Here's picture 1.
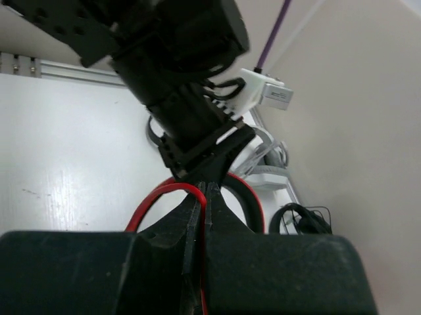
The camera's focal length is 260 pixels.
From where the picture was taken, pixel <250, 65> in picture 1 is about 0.869 metres away.
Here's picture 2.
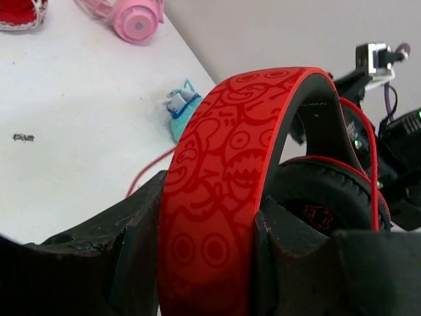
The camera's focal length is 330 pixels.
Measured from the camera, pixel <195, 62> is 0.923 metres away.
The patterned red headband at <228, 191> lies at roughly 0.102 metres from the camera.
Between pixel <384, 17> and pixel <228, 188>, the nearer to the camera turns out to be pixel <228, 188>.
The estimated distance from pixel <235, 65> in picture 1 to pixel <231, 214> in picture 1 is 0.819 metres.
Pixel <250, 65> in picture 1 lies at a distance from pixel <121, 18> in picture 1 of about 0.729 metres.
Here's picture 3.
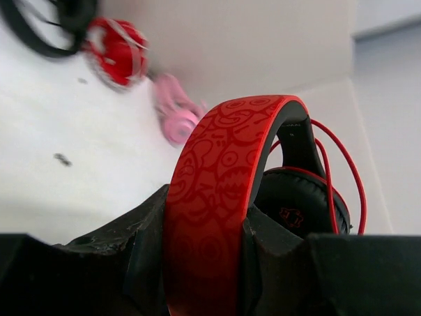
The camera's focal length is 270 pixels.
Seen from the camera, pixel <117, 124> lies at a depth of 0.593 metres.
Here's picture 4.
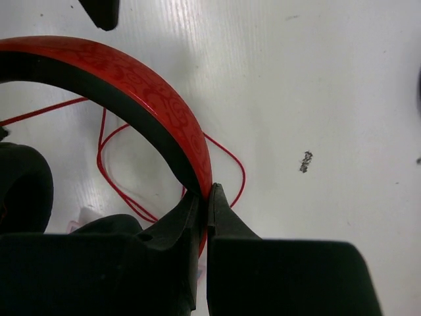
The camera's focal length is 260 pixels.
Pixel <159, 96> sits 0.112 metres from the camera.
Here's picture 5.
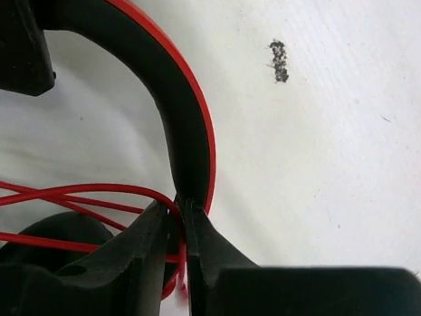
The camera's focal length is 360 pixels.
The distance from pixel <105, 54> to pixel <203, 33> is 0.062 metres.
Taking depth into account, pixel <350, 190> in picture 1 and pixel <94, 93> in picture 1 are 0.686 metres apart.
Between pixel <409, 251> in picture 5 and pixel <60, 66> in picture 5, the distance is 0.342 metres.
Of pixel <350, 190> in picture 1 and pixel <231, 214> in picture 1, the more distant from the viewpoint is pixel <350, 190> in picture 1.
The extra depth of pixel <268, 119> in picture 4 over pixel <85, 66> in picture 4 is 0.219 metres.
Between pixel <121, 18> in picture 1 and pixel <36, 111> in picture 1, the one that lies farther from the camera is pixel <36, 111> in picture 1.
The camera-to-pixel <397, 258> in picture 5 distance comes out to 0.340 metres.
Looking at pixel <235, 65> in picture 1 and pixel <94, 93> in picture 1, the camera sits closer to pixel <94, 93> in picture 1.
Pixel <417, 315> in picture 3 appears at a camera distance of 0.029 metres.
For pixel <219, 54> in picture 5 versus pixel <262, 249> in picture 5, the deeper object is pixel <262, 249> in picture 5.
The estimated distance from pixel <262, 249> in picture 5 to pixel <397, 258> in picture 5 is 0.154 metres.
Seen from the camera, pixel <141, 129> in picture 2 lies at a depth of 0.656 metres.
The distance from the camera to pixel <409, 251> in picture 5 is 0.346 metres.
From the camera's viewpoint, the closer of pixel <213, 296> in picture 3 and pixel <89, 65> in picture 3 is pixel <213, 296> in picture 3.
